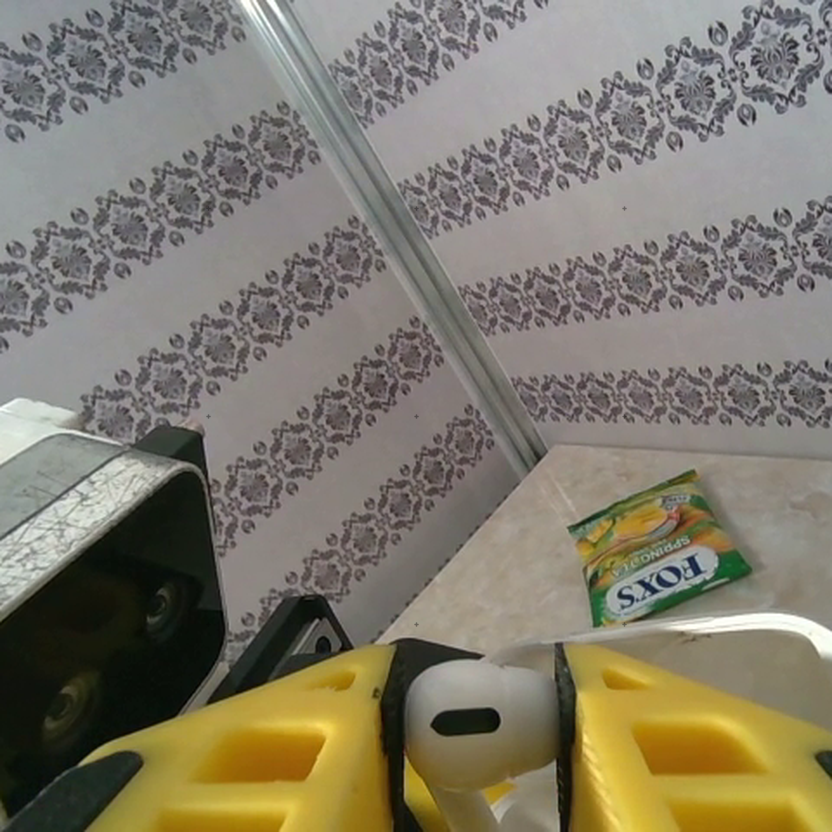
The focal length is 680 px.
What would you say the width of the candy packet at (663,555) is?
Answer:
It's about 126 mm across.
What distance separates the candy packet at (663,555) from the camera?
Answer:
That's 577 mm.
